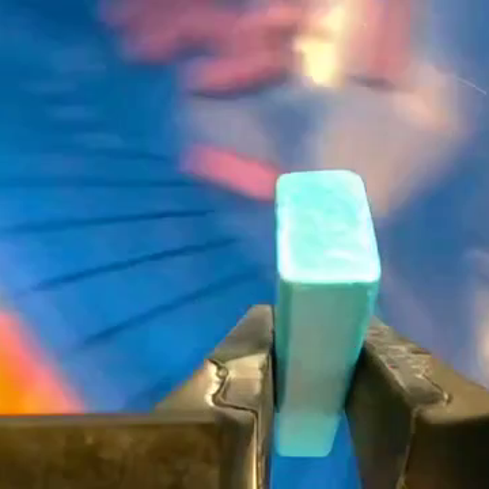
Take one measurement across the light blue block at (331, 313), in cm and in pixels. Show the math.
Real span ≈ 1.6 cm
Edge pixels: (276, 313), (372, 313)
Span in the image = 372 - 276 = 96 px
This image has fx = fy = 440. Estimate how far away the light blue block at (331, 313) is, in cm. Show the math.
Distance from the camera = focal length * real span / span in the image = 440 * 1.6 / 96 = 7.3 cm
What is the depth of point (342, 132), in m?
0.31
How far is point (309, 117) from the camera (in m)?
0.32
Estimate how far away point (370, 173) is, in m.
0.31
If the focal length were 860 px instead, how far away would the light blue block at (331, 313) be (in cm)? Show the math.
Distance from the camera = focal length * real span / span in the image = 860 * 1.6 / 96 = 14.3 cm
